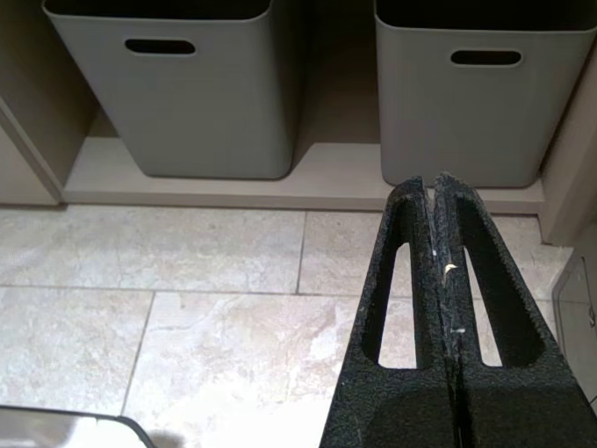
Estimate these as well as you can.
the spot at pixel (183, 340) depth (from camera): 30.9 in
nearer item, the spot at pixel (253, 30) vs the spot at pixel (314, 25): The spot at pixel (253, 30)
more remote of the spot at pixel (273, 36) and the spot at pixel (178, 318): The spot at pixel (178, 318)
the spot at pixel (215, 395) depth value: 29.0 in
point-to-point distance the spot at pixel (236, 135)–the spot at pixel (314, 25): 13.6 in
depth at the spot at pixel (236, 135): 30.8 in
